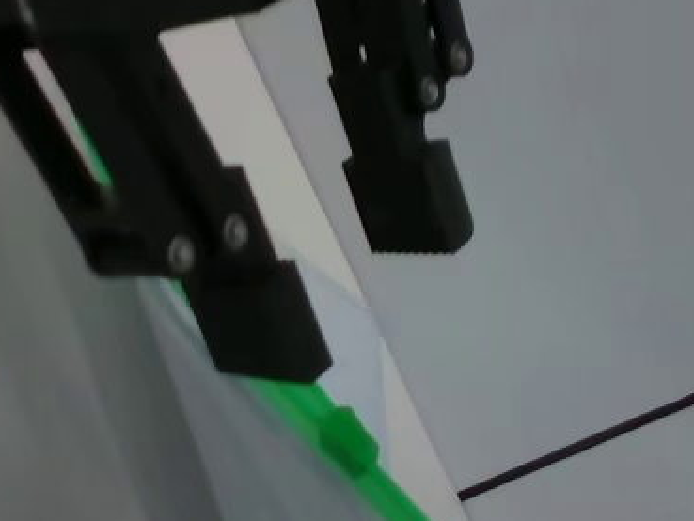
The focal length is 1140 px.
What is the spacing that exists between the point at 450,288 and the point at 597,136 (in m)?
0.088

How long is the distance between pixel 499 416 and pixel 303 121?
156 mm

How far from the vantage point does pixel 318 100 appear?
1.673 ft

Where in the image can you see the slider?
(348, 444)

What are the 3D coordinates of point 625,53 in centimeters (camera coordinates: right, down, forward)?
(10.3, -7.7, 43.0)

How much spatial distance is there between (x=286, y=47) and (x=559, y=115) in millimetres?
137

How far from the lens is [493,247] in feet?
1.527

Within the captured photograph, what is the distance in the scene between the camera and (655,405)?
0.432 metres

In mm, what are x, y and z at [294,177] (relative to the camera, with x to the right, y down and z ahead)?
(-23, -36, 494)

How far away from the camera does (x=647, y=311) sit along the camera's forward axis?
16.95 inches

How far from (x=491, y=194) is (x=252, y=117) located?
0.108 metres

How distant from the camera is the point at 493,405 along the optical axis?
0.469 m

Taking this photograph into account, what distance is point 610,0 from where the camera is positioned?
432mm

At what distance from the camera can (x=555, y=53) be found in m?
0.446

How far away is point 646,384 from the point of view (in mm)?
433
